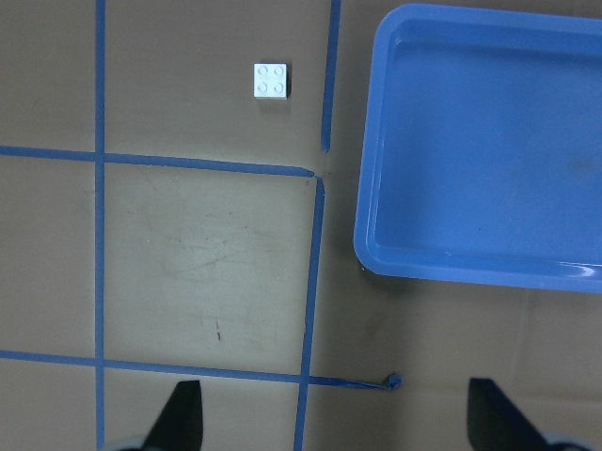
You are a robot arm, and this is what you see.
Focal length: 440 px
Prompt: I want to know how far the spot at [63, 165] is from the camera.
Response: 48.2 centimetres

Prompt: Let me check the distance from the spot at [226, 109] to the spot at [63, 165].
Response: 19.3 centimetres

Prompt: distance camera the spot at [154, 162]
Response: 47.8 centimetres

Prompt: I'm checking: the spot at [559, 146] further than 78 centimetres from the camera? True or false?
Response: false

